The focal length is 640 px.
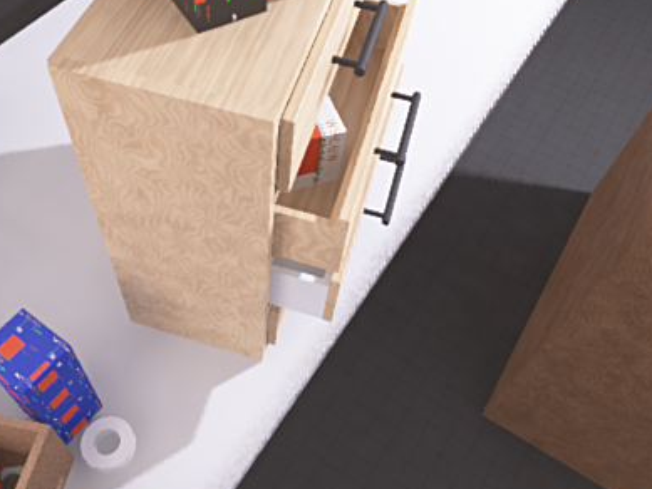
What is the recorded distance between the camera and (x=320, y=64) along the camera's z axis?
56.7 cm

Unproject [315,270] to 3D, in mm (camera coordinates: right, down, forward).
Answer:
(-13, 32, 801)

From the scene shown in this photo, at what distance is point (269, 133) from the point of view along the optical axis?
499 millimetres

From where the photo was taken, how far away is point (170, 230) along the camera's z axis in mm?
652

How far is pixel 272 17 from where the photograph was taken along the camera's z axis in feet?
1.837

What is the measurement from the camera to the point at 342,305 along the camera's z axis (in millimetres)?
921

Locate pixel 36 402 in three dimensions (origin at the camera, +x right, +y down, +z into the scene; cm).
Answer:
(-30.6, 16.7, 64.9)

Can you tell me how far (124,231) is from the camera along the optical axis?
679mm

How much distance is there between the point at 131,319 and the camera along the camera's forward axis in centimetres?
86.3

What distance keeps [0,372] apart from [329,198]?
15.56 inches

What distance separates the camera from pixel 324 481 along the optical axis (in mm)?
1394

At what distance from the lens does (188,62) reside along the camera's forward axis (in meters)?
0.517

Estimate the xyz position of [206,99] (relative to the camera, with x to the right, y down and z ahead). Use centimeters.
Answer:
(-9.4, -11.4, 49.5)
